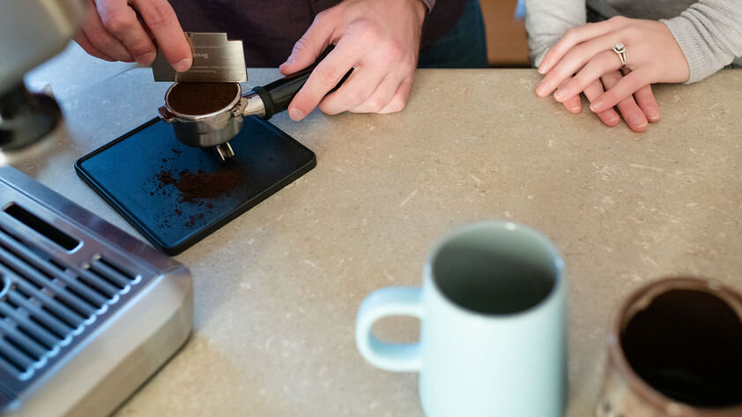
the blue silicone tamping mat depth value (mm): 856
